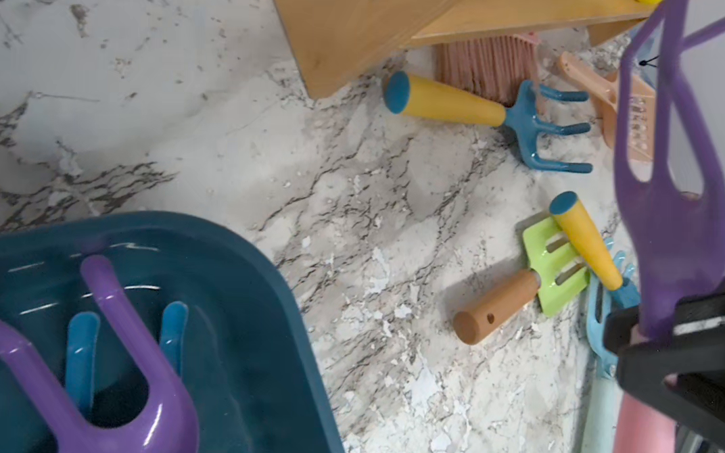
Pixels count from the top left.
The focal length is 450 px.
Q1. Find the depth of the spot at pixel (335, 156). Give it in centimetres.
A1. 27.8cm

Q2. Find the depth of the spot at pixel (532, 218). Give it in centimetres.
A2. 36.9cm

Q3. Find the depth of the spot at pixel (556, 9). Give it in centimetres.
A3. 30.1cm

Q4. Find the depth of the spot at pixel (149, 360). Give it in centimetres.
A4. 18.6cm

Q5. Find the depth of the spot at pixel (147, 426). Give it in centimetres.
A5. 18.1cm

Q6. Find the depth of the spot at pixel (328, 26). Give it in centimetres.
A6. 24.5cm

